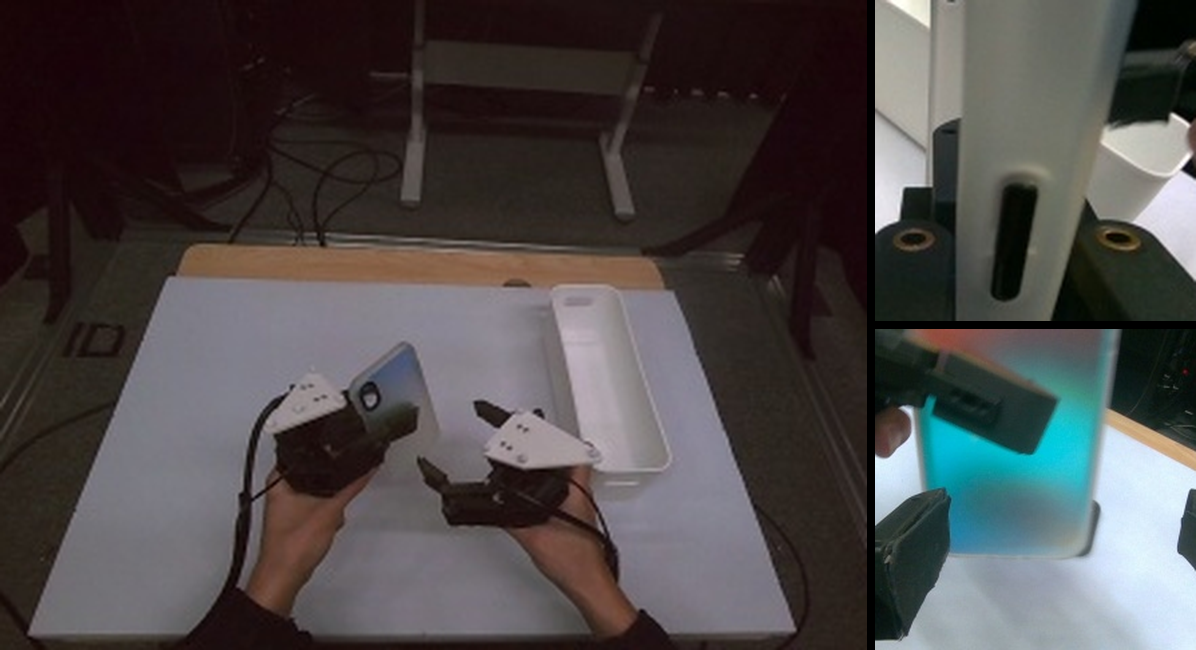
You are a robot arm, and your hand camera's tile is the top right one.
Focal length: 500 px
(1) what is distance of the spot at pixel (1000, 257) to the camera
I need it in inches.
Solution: About 2.6 in from the camera.
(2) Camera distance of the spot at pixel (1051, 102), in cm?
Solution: The camera is 5.4 cm from the spot at pixel (1051, 102).
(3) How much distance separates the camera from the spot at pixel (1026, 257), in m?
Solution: I'd say 0.067 m.
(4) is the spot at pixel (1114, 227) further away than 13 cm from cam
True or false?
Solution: false
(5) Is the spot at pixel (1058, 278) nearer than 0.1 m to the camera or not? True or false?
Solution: true
